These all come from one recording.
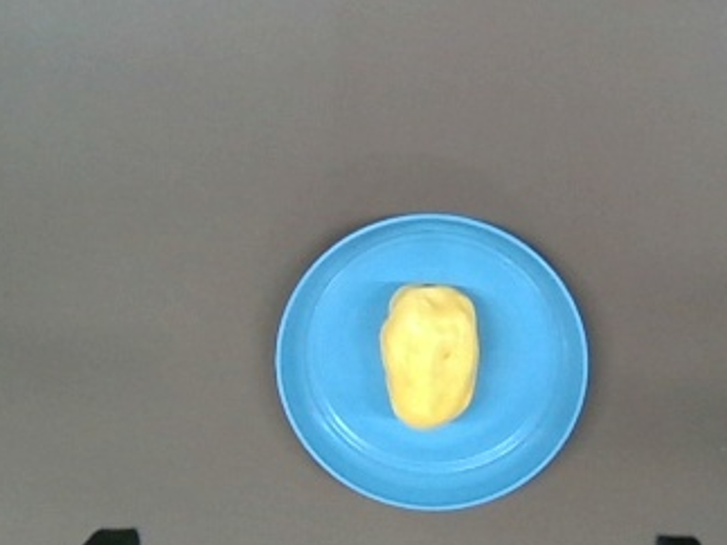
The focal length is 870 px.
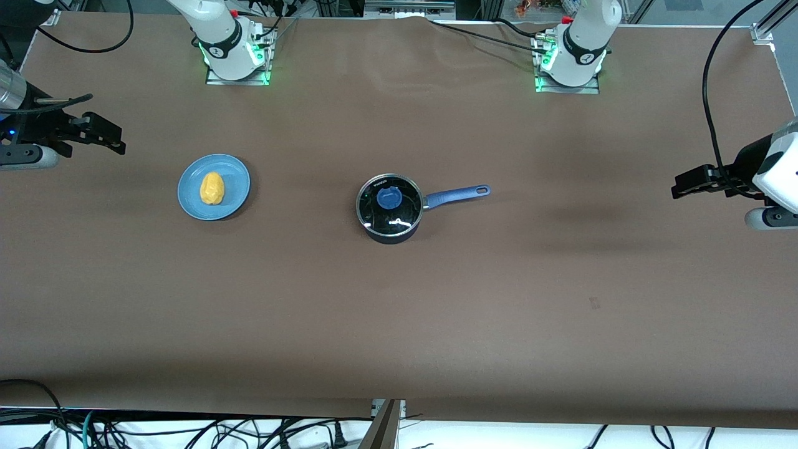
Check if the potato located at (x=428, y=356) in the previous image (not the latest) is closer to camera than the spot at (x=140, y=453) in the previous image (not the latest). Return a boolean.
True

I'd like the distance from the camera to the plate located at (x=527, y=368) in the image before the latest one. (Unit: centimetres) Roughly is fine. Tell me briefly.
Somewhere near 56 cm.

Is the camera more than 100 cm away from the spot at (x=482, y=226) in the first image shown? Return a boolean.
False

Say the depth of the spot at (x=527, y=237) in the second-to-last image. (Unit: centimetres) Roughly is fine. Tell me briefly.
The spot at (x=527, y=237) in the second-to-last image sits about 55 cm away.

